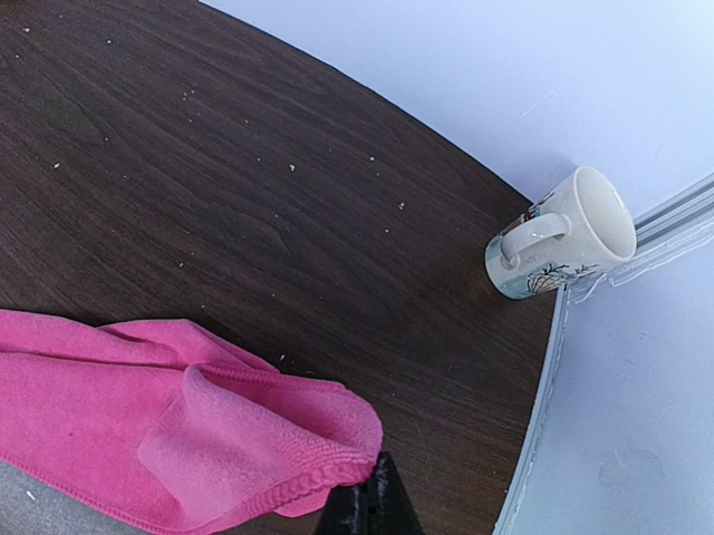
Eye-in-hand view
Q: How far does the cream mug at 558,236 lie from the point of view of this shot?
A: 28.2 cm
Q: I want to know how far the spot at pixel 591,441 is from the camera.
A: 31.4 cm
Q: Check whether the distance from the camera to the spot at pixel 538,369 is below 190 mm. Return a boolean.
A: False
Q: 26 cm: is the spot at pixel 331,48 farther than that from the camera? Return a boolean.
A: True
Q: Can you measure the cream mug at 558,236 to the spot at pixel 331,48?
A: 32.3 cm
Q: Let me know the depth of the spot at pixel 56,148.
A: 25.7 cm
